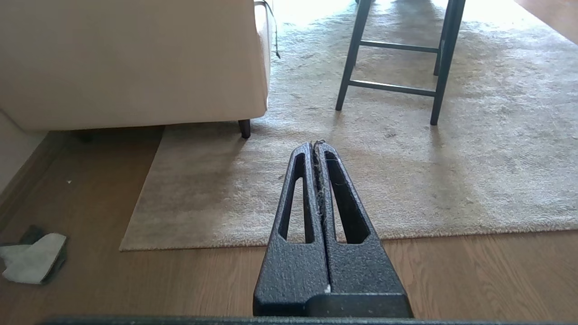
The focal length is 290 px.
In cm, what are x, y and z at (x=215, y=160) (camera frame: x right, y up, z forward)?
(-27.0, 1.7, 105.8)

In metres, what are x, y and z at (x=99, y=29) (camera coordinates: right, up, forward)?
(-0.491, 0.352, 0.744)

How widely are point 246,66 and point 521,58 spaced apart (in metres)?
1.40

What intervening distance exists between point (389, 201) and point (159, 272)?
2.306 feet

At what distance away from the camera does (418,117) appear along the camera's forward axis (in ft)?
3.81

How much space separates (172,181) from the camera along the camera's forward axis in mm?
1003

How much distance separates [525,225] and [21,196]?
63.13 inches

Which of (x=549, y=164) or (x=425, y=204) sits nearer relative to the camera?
(x=425, y=204)

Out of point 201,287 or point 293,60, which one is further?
point 293,60

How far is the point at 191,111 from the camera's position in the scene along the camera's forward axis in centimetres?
95.2

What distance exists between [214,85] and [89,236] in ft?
1.98

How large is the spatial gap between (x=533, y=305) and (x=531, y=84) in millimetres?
1011

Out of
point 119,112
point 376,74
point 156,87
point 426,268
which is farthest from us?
point 376,74

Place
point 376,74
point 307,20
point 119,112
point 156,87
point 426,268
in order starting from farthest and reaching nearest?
point 307,20 → point 376,74 → point 119,112 → point 156,87 → point 426,268

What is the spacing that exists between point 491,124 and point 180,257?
1206mm

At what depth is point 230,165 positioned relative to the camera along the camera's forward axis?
1.04 meters

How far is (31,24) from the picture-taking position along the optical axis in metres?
0.73

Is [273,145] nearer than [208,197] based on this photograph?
No

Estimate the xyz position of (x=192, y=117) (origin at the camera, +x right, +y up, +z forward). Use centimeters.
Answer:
(-32.7, 16.1, 97.2)

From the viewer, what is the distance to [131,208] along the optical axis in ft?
3.10

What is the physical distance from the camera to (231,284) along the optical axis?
77.1 cm

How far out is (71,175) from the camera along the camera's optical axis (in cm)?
105.9

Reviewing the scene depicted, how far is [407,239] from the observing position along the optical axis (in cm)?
82.3
